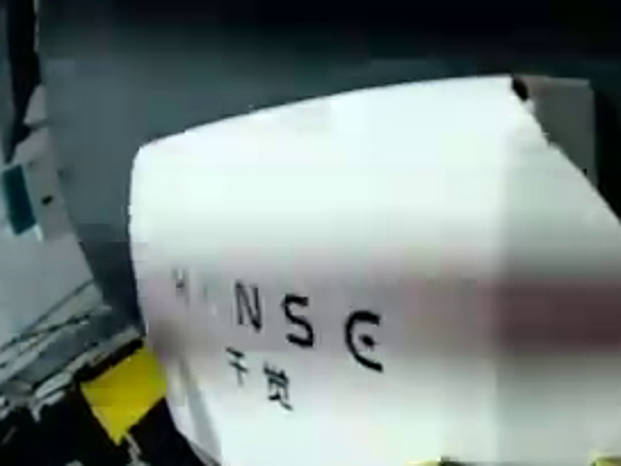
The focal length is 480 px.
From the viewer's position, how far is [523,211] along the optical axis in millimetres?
82

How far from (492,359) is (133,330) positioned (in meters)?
0.54

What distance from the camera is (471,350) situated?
0.09 metres

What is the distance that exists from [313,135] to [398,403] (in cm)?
6.9

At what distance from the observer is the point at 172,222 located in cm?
20.8

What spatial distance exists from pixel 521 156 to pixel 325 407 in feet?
0.30

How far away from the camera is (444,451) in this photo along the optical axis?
0.10 meters

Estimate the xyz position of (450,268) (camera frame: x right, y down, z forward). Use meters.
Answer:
(0.029, 0.007, 0.095)

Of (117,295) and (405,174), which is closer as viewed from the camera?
(405,174)

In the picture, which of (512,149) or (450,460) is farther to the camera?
(450,460)

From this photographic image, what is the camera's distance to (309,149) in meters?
0.12

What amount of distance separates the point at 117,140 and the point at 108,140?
0.090 feet

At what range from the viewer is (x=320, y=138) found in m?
0.12

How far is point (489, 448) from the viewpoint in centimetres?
9.5

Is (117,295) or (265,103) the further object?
(117,295)

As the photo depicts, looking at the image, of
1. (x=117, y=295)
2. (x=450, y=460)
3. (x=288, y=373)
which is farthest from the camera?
(x=117, y=295)

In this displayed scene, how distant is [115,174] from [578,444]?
0.40m

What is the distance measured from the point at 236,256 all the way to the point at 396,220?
0.07 m

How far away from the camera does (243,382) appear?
0.17 meters

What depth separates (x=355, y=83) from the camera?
160 mm

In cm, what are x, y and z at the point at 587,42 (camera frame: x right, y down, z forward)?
(6.3, -4.9, 9.6)

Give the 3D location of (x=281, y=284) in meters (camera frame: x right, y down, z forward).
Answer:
(-0.008, 0.014, 0.138)

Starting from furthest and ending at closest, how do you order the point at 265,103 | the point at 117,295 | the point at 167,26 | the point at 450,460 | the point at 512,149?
the point at 117,295 → the point at 167,26 → the point at 265,103 → the point at 450,460 → the point at 512,149
